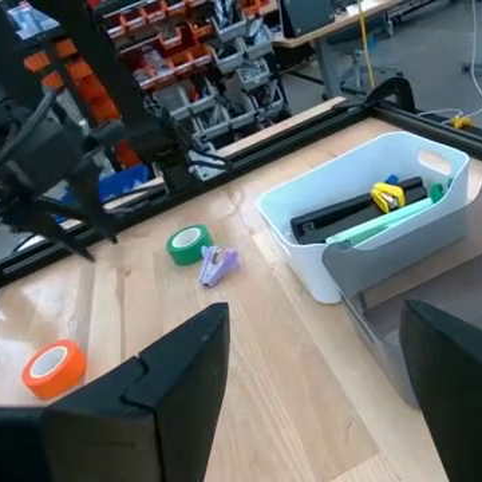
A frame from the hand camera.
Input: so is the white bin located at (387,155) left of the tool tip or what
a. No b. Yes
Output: a. No
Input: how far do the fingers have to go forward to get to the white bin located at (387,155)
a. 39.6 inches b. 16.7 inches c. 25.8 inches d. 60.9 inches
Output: b. 16.7 inches
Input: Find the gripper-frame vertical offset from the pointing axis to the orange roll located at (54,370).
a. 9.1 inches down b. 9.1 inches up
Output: a. 9.1 inches down
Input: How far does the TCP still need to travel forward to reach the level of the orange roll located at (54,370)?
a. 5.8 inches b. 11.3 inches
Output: b. 11.3 inches
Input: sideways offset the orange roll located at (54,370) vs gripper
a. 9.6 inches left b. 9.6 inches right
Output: a. 9.6 inches left
